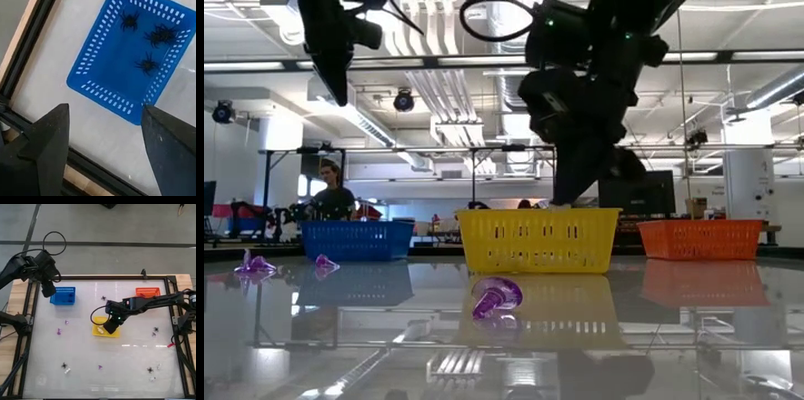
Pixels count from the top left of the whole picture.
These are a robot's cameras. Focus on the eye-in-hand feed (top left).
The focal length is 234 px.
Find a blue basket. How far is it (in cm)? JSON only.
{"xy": [133, 52], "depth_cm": 33.8}
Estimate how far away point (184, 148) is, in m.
0.069
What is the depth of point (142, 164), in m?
0.348
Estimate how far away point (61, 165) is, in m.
0.085
